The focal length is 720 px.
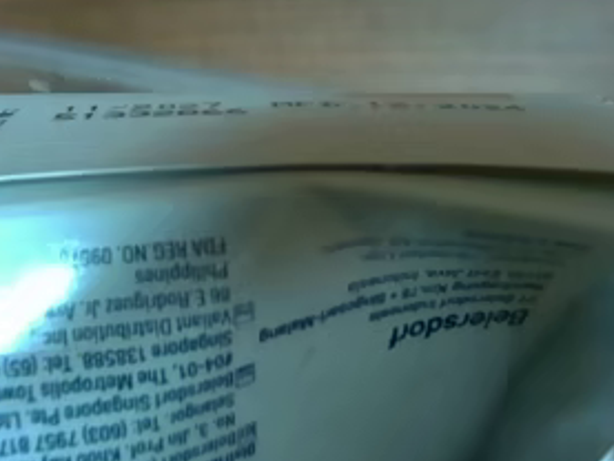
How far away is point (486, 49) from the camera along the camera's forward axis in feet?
0.999

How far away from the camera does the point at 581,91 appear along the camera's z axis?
298 millimetres

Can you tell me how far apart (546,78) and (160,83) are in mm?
173

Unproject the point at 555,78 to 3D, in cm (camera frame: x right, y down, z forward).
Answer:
(10.4, -6.4, 30.0)

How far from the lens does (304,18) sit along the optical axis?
1.049ft

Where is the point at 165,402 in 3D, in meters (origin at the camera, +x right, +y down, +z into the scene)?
(-0.011, 0.014, 0.058)

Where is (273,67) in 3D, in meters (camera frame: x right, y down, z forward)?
(-0.015, -0.075, 0.324)

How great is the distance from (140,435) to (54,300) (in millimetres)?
14

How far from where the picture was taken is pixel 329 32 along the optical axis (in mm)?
318

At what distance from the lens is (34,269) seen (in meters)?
0.052

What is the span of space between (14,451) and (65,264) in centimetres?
1.6

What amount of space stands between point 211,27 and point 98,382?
294 millimetres

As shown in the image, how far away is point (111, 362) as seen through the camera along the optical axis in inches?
2.19

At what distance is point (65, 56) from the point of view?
0.344 metres

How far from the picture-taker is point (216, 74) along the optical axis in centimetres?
32.9

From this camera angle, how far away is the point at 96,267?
0.053m
